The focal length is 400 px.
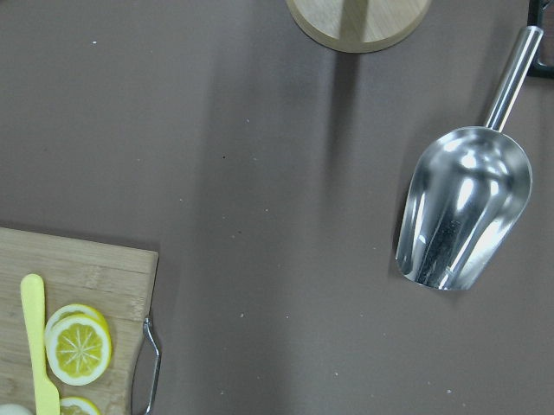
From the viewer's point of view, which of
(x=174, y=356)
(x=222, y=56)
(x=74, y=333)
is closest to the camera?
(x=74, y=333)

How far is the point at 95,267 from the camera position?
37.6cm

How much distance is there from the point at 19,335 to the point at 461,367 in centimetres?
41.2

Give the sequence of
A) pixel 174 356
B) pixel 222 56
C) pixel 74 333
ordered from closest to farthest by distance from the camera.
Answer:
pixel 74 333, pixel 174 356, pixel 222 56

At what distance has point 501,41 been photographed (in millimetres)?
393

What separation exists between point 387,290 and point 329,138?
0.156m

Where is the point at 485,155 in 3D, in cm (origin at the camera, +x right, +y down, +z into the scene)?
(17.8, -4.4, 34.4)

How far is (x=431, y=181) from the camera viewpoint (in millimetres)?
350

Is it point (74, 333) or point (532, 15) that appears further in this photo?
point (532, 15)

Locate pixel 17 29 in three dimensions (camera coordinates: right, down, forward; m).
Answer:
(-0.276, -0.188, 0.423)

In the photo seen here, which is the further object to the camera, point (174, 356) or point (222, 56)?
point (222, 56)

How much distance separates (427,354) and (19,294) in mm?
386

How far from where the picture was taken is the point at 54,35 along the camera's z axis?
420 mm

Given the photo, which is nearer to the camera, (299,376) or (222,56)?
(299,376)

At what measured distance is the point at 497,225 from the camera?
346 millimetres

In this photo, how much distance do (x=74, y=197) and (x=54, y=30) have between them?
181mm

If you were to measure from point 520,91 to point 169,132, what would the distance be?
34.7 cm

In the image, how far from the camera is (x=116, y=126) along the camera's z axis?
1.332ft

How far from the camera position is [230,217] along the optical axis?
15.38 inches

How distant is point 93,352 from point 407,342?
28.3cm

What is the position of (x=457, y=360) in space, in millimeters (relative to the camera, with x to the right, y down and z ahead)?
(164, 141, 366)

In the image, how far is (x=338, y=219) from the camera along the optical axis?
38.5 centimetres

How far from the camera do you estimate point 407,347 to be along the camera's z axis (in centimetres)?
37.0
